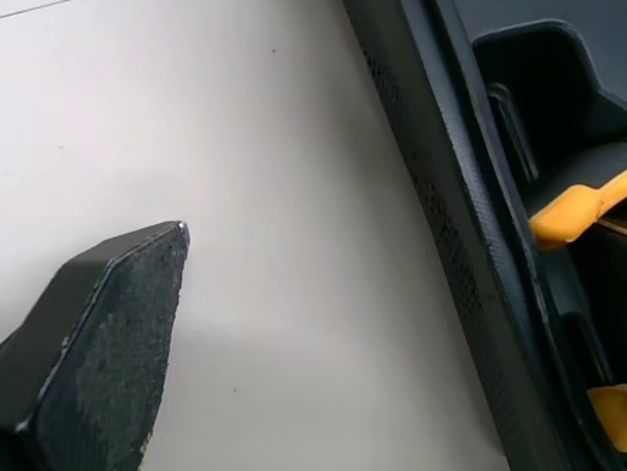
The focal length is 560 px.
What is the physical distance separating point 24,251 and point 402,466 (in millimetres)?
79

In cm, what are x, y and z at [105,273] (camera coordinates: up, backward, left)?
(-0.5, -7.3, 2.6)

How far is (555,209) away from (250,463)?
6.8 centimetres

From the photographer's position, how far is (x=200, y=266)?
4.17 inches

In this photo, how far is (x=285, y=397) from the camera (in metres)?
0.10

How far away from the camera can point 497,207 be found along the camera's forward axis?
0.08 metres

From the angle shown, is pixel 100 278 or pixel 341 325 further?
pixel 341 325

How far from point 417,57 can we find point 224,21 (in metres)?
0.05

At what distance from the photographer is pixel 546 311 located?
83mm

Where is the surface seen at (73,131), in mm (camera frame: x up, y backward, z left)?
(20, -111, 46)

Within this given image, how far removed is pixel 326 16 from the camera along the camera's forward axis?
0.384 ft

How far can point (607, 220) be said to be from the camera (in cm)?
8.9

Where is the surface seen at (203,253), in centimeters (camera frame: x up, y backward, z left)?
(-0.3, -10.6, 2.0)

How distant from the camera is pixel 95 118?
0.11m

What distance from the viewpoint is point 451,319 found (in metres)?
0.11

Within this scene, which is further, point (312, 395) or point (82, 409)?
point (312, 395)

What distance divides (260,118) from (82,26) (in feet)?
0.13

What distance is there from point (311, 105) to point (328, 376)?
0.05 meters

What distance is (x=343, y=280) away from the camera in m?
0.11

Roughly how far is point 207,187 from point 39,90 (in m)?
0.04

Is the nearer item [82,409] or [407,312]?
[82,409]
